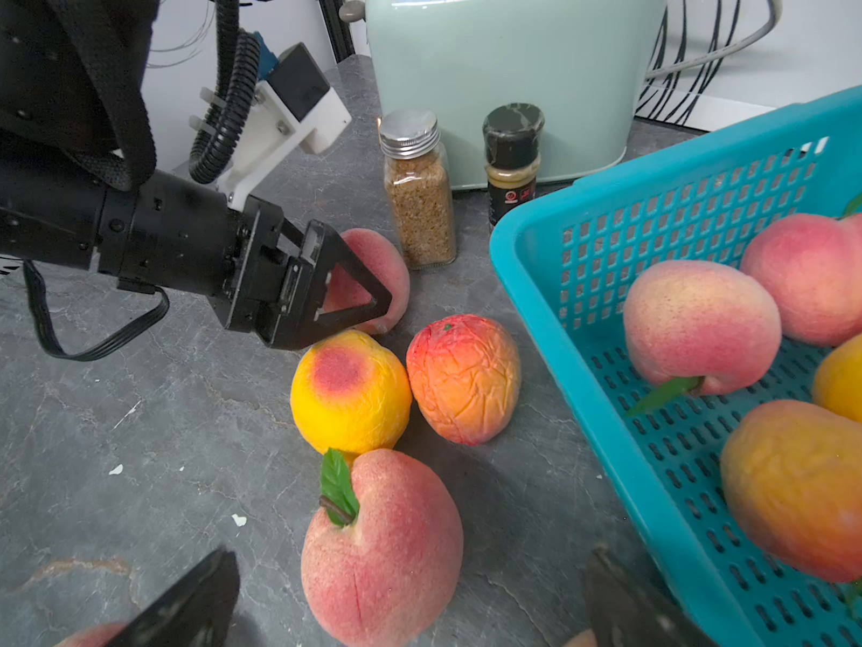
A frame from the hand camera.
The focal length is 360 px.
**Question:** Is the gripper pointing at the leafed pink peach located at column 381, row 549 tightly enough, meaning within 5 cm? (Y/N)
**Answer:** N

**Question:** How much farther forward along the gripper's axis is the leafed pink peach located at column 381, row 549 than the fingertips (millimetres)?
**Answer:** 35

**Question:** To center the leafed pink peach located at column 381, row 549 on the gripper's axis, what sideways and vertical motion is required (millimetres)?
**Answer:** left 14; down 62

